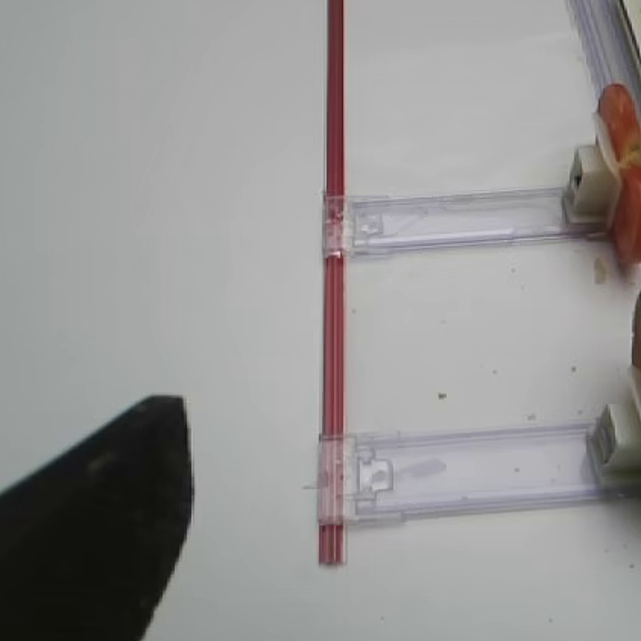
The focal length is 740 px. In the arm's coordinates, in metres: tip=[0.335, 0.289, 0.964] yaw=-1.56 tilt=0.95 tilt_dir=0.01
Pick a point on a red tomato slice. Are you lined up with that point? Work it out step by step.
Red tomato slice: pixel (632, 227)
Spot straight below the gripper: (423, 631)
Gap right in the picture ~ 0.100 m
Gap up in the picture ~ 0.164 m
Picture right, in the arm's axes = (cos(yaw), sin(yaw)) = (cos(-1.56), sin(-1.56)) = (0.011, -1.000)
Picture up, in the arm's axes = (-sin(yaw), cos(yaw)) = (1.000, 0.011)
Move = gap right * picture right + gap up * picture up = 0.100 * (0.011, -1.000) + 0.164 * (1.000, 0.011) = (0.165, -0.098) m
Target = tip + move = (0.335, 0.289) + (0.165, -0.098) = (0.500, 0.191) m
Length of the move = sqrt(0.165**2 + (-0.098)**2) = 0.192 m
Lined up (within 0.02 m)? 0.192 >= 0.02, so no
